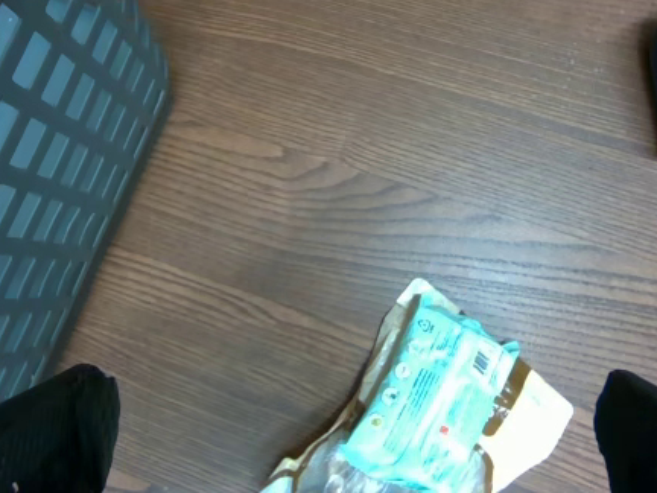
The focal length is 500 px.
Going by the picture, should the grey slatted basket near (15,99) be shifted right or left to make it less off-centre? Right.
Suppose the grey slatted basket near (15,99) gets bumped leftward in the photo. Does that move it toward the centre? No.
